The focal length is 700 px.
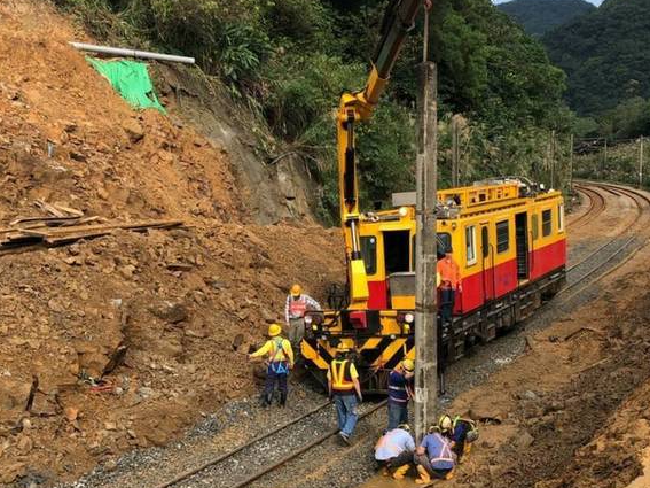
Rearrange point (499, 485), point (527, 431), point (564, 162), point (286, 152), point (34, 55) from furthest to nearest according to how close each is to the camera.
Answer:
point (564, 162) → point (286, 152) → point (34, 55) → point (527, 431) → point (499, 485)

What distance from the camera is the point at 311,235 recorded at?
1856 cm

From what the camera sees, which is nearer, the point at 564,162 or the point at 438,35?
the point at 438,35

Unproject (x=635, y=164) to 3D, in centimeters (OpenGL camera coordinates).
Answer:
(2411, 614, -5284)

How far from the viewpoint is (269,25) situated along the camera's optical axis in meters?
25.0

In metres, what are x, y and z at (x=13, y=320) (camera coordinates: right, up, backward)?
(-4.36, -1.08, -9.99)

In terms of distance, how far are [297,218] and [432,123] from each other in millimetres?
11952

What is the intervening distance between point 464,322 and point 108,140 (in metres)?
8.60

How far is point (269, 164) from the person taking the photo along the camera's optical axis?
20249mm

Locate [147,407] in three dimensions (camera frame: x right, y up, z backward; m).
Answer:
(-2.55, -2.34, -10.17)

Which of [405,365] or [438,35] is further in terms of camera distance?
[438,35]

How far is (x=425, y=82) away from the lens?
27.2 feet

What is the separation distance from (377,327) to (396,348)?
512mm

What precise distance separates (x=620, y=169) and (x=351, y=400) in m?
52.0

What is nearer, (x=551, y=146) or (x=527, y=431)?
(x=527, y=431)

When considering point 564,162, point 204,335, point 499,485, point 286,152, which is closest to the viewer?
point 499,485

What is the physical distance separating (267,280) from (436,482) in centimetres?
702

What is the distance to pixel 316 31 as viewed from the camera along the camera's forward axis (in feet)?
89.1

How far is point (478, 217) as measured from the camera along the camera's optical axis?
1276 centimetres

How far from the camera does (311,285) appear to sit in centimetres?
1557

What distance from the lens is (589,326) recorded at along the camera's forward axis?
14764 mm

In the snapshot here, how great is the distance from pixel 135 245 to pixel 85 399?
11.3 feet

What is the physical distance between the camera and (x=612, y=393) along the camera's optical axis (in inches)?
368
